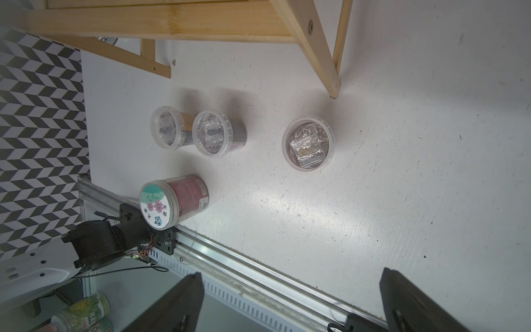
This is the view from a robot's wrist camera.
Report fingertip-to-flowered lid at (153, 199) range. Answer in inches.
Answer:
12.3 inches
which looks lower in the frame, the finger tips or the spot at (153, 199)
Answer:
the finger tips
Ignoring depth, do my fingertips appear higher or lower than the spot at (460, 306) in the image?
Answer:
higher
